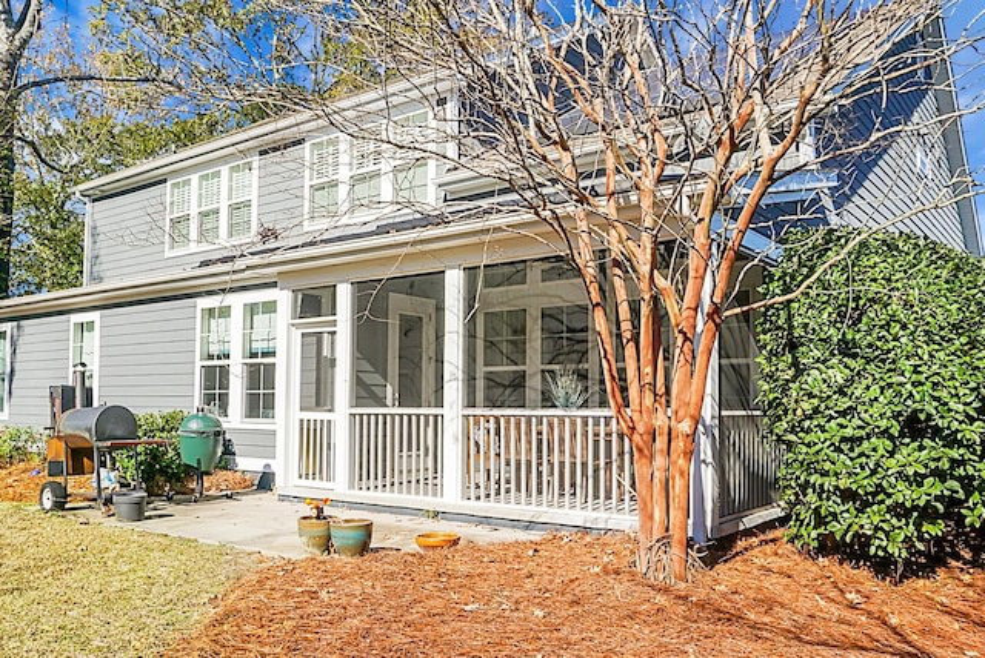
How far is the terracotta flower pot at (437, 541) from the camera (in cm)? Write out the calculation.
Endpoints: (415, 543), (460, 537)
True size ≈ 38.4 cm
Size in pixels = sqrt((460 - 415)^2 + (543 - 537)^2) = 45 px
Focal length ≈ 790 px
Distance = focal length * true size / size in pixels = 790 * 38.4 / 45 = 674.1 cm
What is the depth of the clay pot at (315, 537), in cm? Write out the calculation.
Endpoints: (313, 515), (313, 553)
True size ≈ 31.5 cm
Size in pixels = 553 - 515 = 38 px
Distance = focal length * true size / size in pixels = 790 * 31.5 / 38 = 654.9 cm
